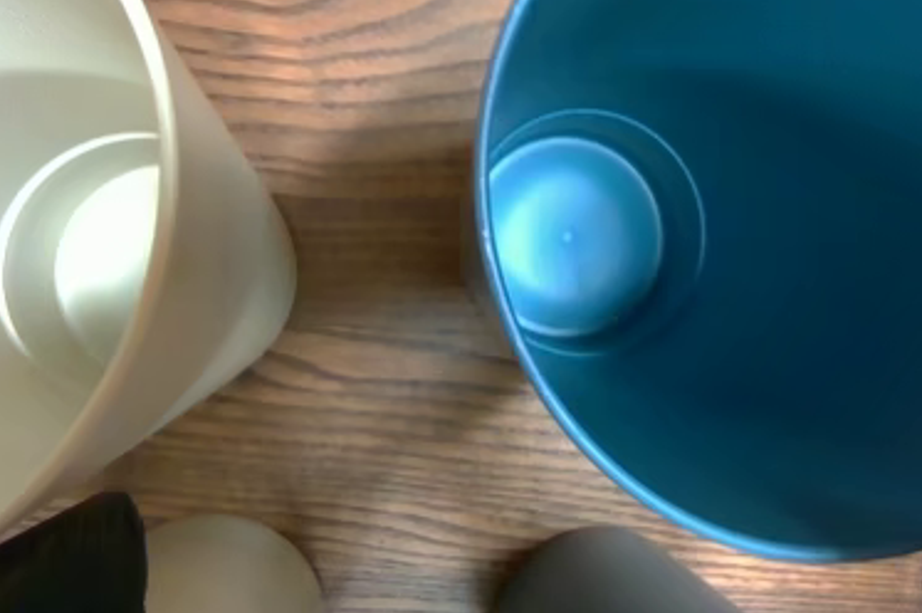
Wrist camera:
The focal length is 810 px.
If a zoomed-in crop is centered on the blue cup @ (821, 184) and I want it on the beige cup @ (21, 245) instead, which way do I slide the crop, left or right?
left
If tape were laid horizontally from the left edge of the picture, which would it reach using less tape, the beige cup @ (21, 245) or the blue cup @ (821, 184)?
the beige cup
